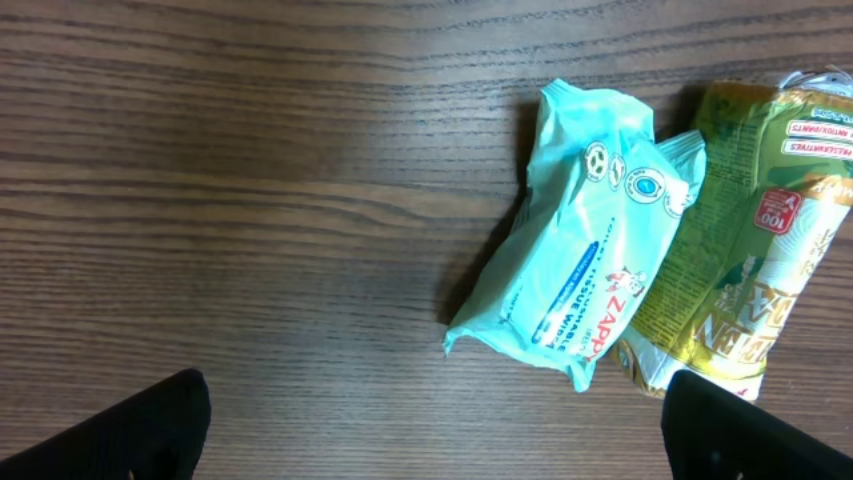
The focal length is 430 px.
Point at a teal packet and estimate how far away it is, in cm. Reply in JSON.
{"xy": [615, 184], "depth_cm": 15.9}
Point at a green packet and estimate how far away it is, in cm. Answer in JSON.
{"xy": [765, 218], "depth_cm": 15.4}
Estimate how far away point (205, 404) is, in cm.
9.6
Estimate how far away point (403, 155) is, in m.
0.18
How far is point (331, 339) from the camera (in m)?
0.20
